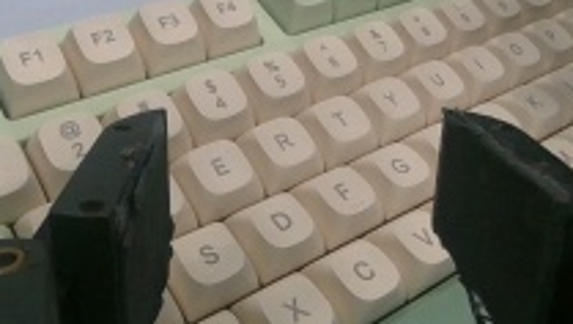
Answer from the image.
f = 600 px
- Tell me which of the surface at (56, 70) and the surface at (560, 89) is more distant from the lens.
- The surface at (560, 89).
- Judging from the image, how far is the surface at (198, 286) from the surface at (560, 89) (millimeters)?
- Approximately 133 mm.
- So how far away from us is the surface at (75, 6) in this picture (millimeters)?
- Approximately 214 mm.
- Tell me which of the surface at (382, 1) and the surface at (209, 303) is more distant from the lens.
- The surface at (382, 1).
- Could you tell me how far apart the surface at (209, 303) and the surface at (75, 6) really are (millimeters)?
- Approximately 141 mm.
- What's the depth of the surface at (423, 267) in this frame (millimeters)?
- Approximately 137 mm.
